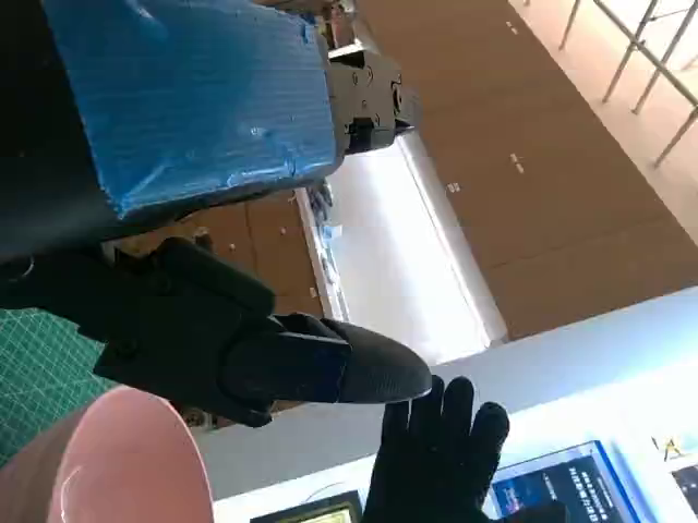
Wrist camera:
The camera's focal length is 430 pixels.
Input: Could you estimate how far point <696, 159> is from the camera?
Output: 2.32 meters
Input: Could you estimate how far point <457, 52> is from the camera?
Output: 2.46 meters
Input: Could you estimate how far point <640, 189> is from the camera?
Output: 1.96 meters
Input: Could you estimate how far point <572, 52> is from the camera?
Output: 2.69 meters
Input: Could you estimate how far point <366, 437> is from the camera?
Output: 0.98 meters
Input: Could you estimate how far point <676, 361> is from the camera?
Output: 0.96 meters
